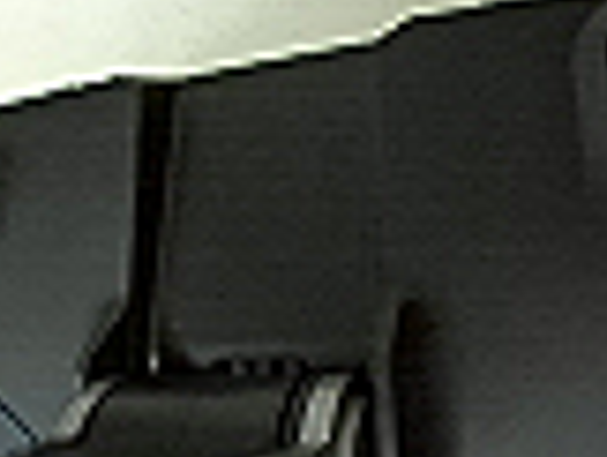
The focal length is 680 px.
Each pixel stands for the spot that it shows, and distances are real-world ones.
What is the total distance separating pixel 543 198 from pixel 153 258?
28.3 cm

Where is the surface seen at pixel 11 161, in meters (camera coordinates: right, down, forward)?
(-0.241, -0.056, 0.561)

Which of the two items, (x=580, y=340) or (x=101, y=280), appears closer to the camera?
(x=580, y=340)

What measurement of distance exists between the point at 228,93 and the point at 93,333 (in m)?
0.215

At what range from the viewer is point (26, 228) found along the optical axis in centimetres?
54.0

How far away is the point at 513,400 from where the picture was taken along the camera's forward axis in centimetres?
38.5

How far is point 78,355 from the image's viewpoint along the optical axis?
19.40 inches

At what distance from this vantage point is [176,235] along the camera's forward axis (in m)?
0.525

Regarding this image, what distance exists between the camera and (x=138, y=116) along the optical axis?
52.5 centimetres

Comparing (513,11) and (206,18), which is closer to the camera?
(513,11)

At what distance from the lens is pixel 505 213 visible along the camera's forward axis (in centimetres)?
40.8

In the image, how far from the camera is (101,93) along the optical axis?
1.777 ft

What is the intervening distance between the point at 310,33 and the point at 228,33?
0.107 metres

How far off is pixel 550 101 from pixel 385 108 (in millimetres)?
102

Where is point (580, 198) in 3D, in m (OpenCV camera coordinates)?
(0.163, -0.018, 0.397)

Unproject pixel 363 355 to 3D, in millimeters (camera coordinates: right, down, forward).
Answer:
(39, 83, 440)

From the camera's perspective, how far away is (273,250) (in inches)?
19.27

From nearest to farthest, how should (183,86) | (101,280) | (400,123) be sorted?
(400,123), (101,280), (183,86)

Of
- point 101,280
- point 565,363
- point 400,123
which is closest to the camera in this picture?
point 565,363

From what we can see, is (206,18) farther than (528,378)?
Yes

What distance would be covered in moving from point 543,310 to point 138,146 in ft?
1.032

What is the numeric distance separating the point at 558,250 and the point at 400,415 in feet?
0.438

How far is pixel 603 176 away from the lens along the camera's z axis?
1.298ft
